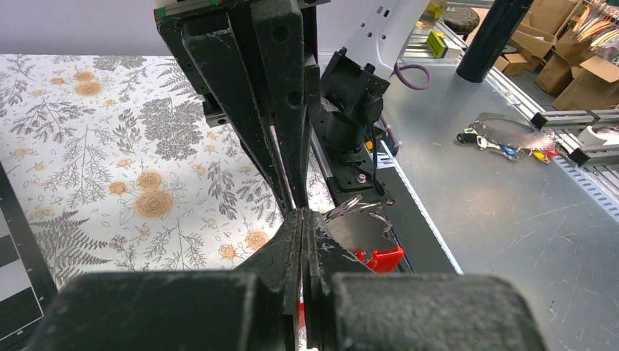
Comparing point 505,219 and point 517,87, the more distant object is point 517,87.
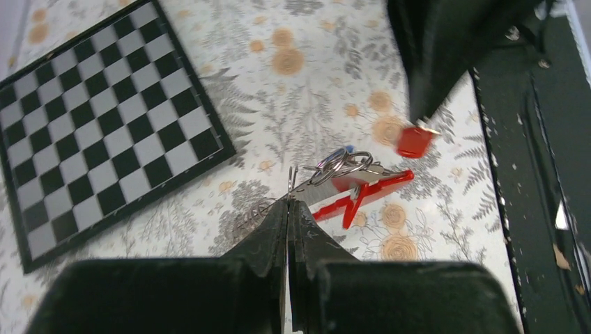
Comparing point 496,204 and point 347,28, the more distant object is point 347,28.
